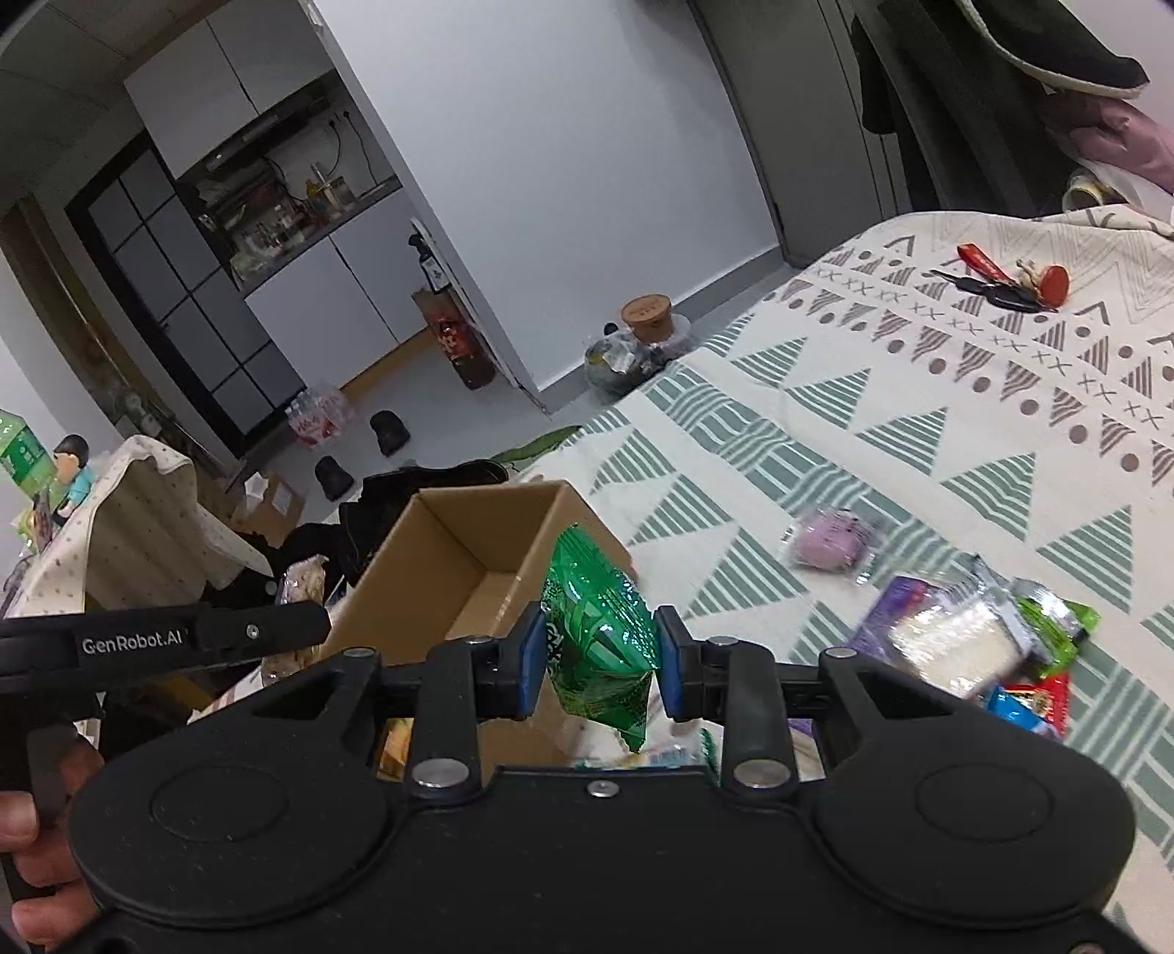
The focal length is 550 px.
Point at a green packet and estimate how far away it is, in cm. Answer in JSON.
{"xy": [601, 634], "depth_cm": 12.6}
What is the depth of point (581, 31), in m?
1.076
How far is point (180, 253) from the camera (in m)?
2.117
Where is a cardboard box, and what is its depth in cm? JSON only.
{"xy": [458, 568], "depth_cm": 43.2}
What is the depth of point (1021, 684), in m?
0.192
